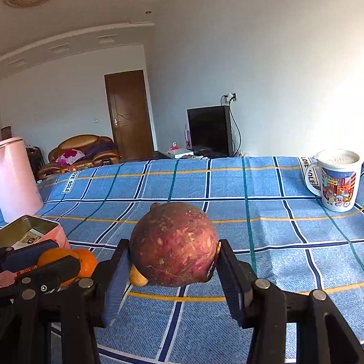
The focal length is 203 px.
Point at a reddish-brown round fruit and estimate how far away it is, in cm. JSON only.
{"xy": [174, 243], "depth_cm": 9.4}
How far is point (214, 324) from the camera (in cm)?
15.5
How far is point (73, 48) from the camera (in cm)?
300.9
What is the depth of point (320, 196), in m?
0.324
